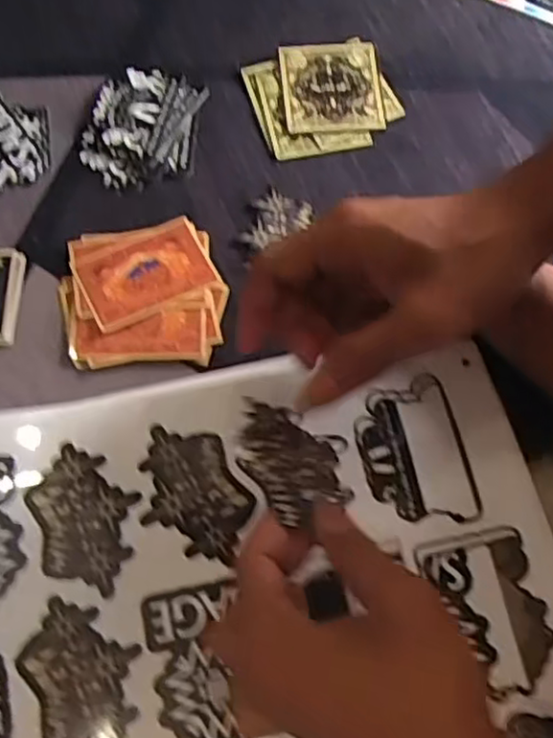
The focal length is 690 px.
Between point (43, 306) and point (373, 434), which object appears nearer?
point (373, 434)

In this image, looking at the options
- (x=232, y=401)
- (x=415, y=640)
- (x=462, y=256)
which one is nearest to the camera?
(x=415, y=640)

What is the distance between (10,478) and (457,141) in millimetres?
358

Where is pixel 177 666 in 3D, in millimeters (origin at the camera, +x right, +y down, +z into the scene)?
(-47, 143, 329)

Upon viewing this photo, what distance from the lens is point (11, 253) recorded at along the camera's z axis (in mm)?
426

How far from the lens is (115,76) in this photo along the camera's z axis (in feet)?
1.545

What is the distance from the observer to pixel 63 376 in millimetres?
402

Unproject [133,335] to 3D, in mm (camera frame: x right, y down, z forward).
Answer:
(-85, -20, 408)

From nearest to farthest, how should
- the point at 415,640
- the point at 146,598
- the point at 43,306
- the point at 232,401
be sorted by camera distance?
the point at 415,640, the point at 146,598, the point at 232,401, the point at 43,306

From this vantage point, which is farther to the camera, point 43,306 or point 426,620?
point 43,306

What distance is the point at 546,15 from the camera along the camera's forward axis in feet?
1.679

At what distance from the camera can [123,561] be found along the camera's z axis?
340 mm

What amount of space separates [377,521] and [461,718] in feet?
0.422

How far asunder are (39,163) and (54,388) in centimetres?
15.7

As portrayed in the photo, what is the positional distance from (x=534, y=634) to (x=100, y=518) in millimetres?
235

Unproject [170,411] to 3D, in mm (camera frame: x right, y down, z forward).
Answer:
(-58, 23, 370)

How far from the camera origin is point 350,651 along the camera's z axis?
9.54 inches

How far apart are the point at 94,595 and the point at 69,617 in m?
0.015

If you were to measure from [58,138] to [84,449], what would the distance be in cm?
22.3

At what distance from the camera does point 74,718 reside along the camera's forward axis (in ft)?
1.037

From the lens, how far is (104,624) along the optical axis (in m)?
0.331

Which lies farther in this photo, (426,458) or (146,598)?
(426,458)

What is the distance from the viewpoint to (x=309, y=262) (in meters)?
0.310
